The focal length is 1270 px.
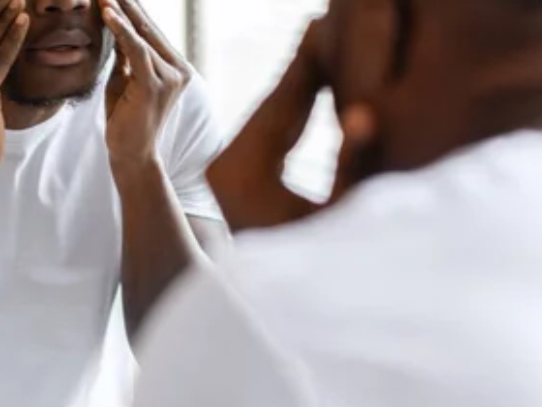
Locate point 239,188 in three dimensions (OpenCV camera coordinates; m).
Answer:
(-0.02, -0.01, 0.72)

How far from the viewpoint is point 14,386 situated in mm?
935

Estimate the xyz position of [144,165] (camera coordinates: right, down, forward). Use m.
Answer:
(-0.09, -0.03, 0.94)

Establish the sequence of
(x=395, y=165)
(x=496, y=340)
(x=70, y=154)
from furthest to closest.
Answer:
1. (x=70, y=154)
2. (x=395, y=165)
3. (x=496, y=340)

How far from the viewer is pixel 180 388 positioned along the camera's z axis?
1.52 ft

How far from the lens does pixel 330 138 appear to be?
73 centimetres

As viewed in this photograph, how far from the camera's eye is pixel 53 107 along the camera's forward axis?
901 millimetres

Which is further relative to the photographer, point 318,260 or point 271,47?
point 271,47

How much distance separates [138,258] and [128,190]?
5cm

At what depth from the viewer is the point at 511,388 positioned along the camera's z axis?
0.43 m

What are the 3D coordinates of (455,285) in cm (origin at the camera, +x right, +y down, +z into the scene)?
(6, 3, 44)

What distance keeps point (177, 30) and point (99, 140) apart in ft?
0.34

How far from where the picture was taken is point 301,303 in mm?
449

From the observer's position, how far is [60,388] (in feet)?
3.12

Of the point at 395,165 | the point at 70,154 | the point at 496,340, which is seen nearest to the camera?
the point at 496,340

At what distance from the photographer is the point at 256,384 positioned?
1.47 ft

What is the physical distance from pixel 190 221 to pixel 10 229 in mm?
134

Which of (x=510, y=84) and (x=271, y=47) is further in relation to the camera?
(x=271, y=47)

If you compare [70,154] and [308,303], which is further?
[70,154]

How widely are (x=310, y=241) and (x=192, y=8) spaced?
512 mm

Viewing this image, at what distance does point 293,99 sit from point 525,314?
0.24 meters

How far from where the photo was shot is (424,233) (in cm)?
45

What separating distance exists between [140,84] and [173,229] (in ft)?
0.37
